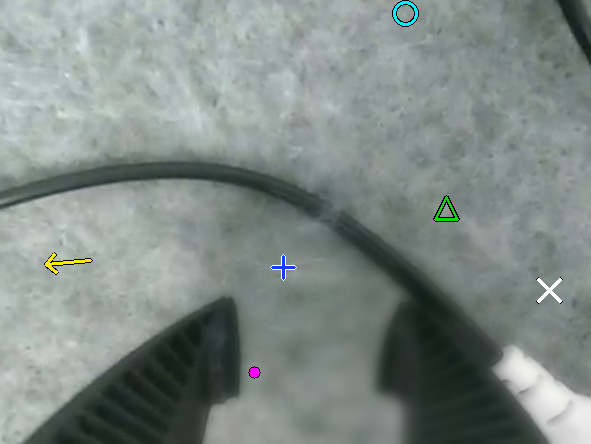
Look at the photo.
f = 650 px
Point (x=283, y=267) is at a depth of 12.8cm.
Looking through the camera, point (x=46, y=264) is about 12.5cm away.
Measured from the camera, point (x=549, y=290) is 13.3cm away.
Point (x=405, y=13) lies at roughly 12.4cm from the camera.
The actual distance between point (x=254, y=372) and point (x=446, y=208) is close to 5.1cm.
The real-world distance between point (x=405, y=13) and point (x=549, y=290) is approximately 6.3cm.
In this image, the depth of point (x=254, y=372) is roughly 13.1cm.
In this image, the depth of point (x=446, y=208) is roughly 12.9cm.
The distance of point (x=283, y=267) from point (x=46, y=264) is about 4.6cm.
